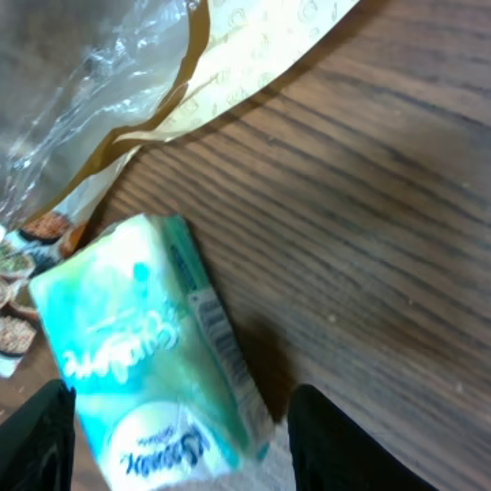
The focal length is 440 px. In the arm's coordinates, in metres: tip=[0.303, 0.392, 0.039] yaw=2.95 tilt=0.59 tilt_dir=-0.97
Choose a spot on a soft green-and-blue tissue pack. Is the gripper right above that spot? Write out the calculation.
Soft green-and-blue tissue pack: at (173, 413)
Where the gripper would land: (255, 356)
Gap right in the image ~ -0.018 m
Gap up in the image ~ -0.014 m
Image right, in the arm's axes = (cos(yaw), sin(yaw)) = (cos(2.95), sin(2.95)) = (-0.982, 0.190)
Image up, in the arm's axes = (-sin(yaw), cos(yaw)) = (-0.190, -0.982)
Move = gap right * image right + gap up * image up = -0.018 * (-0.982, 0.190) + (-0.014) * (-0.190, -0.982) = (0.020, 0.010) m
Goal = tip + move = (0.303, 0.392) + (0.020, 0.010) = (0.323, 0.402) m
Length of the move = sqrt(0.020**2 + 0.010**2) = 0.022 m
Lined up (within 0.02 m)? 0.022 >= 0.02, so no
